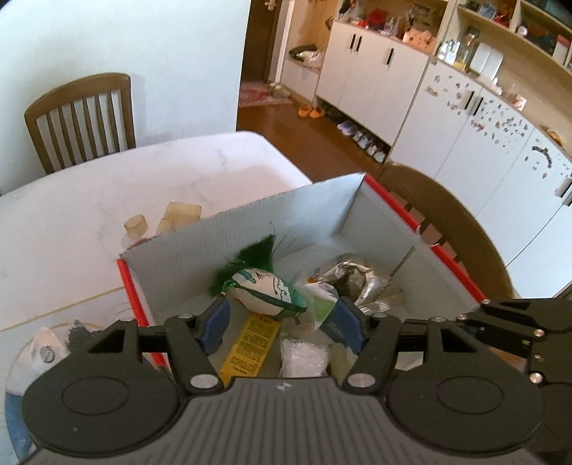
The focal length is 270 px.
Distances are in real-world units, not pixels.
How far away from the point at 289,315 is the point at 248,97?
8.500ft

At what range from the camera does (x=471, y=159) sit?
129.2cm

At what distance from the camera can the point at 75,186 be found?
0.353 m

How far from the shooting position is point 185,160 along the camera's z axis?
1.429ft

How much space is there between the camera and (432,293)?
253mm

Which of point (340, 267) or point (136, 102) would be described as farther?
point (136, 102)

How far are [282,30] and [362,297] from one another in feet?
9.300

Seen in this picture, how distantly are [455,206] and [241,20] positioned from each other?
96.3 centimetres

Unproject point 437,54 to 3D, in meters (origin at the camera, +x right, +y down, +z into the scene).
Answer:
(0.957, -1.173, 1.181)

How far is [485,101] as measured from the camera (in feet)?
3.488

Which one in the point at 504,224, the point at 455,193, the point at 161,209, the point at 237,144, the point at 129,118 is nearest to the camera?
the point at 161,209

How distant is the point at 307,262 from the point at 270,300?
11.8 cm

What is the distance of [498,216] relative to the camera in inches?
49.39

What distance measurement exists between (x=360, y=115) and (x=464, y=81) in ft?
3.039

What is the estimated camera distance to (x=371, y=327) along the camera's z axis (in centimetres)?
9.7

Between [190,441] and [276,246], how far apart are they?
27.5 centimetres

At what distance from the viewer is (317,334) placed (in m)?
0.268

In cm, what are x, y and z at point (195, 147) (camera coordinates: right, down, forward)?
(-16.9, -17.6, 46.5)

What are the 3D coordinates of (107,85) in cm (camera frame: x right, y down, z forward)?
(-62.9, -55.0, 67.6)

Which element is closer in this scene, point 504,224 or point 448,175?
point 504,224

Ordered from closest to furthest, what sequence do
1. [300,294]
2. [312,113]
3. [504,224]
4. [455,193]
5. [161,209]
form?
[300,294]
[161,209]
[504,224]
[455,193]
[312,113]

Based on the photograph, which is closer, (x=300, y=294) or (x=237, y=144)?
(x=300, y=294)

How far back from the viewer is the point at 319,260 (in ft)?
1.129
